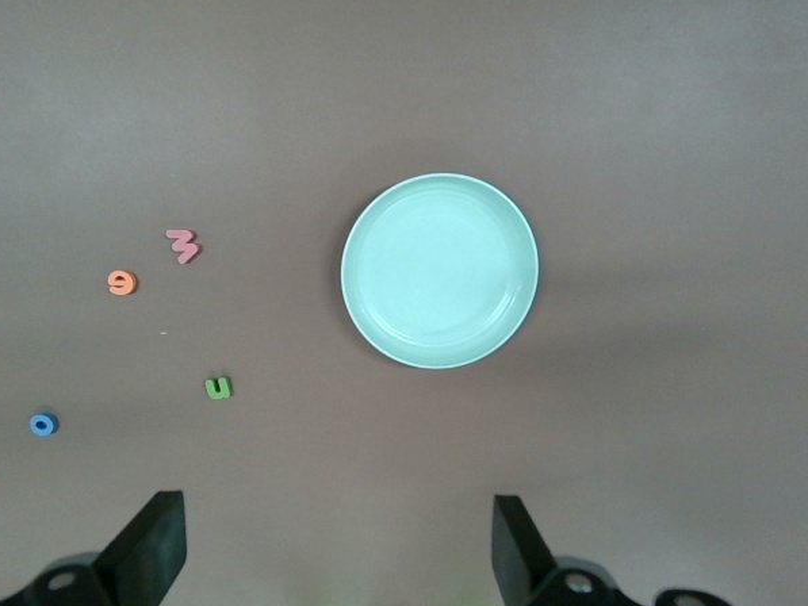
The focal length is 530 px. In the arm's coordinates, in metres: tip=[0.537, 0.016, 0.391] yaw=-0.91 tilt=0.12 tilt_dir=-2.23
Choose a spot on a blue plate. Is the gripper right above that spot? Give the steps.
Blue plate: at (439, 259)
Going straight down, the gripper lands at: (353, 290)
Offset right in the image ~ 0.089 m
Offset up in the image ~ 0.030 m
Image right, in the arm's axes = (cos(yaw), sin(yaw)) = (cos(-0.91), sin(-0.91)) = (0.614, -0.790)
Image up, in the arm's axes = (-sin(yaw), cos(yaw)) = (0.790, 0.614)
Move = offset right * image right + offset up * image up = 0.089 * (0.614, -0.790) + 0.030 * (0.790, 0.614) = (0.078, -0.052) m
Goal = tip + move = (0.537, 0.016) + (0.078, -0.052) = (0.615, -0.036) m
Distance to move = sqrt(0.078**2 + (-0.052)**2) = 0.094 m
Lined up (within 0.02 m)? 0.094 >= 0.02, so no
